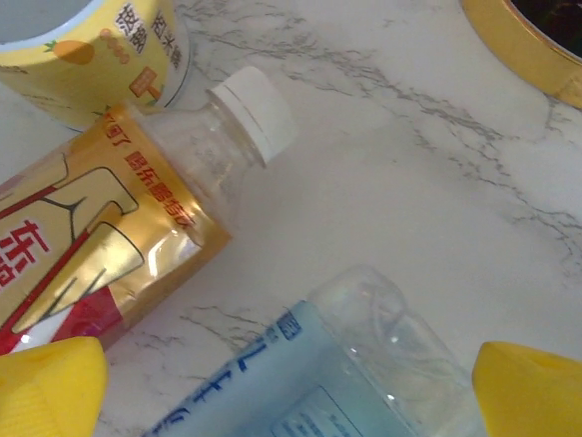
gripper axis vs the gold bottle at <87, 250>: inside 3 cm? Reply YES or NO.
NO
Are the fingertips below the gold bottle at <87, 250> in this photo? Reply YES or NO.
YES
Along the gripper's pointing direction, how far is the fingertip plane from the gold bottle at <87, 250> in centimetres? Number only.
2.1
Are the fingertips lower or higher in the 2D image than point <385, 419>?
higher
